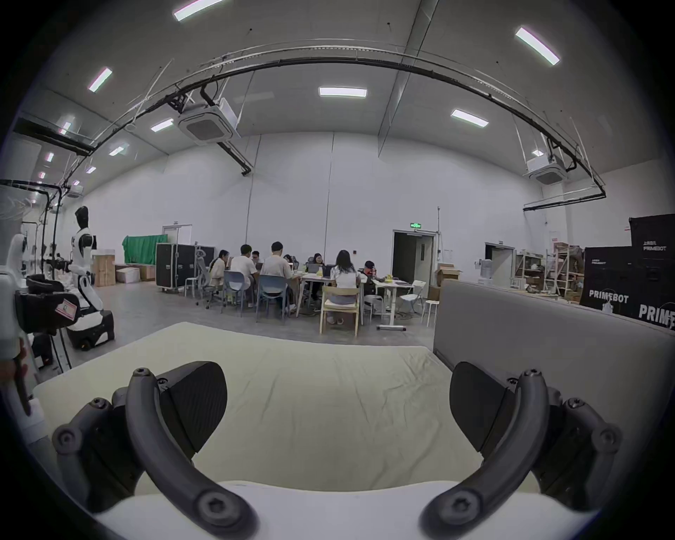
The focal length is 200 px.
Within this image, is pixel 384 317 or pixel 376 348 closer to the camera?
pixel 376 348

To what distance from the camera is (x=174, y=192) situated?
5.903 metres

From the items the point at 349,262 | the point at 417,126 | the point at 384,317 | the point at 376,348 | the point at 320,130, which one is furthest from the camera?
the point at 320,130

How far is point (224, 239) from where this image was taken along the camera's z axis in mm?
6048

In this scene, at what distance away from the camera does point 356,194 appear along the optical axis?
19.692 ft

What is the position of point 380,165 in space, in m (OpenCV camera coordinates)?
(1.415, -3.451, 5.954)

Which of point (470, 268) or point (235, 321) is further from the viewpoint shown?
point (470, 268)

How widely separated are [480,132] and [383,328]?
688.4 centimetres

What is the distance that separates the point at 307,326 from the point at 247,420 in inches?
103.12

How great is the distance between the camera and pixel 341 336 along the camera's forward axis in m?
2.807

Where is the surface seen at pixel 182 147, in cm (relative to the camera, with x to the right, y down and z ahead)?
(-640.8, -507.1, 560.6)

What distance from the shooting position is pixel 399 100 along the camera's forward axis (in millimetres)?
3163

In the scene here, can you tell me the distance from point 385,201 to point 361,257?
1.944 m

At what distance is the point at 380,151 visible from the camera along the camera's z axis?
18.581 ft

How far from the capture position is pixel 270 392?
734 mm

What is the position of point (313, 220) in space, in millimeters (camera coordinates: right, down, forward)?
(-738, -1520, 6030)

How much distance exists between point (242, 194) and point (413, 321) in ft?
20.730

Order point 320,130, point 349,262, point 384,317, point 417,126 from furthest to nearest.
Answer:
point 320,130
point 417,126
point 384,317
point 349,262

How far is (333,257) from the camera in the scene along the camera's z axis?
19.973 feet

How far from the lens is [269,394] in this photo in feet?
2.383

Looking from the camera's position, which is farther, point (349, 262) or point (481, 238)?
point (481, 238)

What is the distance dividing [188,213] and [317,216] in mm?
5016

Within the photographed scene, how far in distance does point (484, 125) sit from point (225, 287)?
8.179 metres
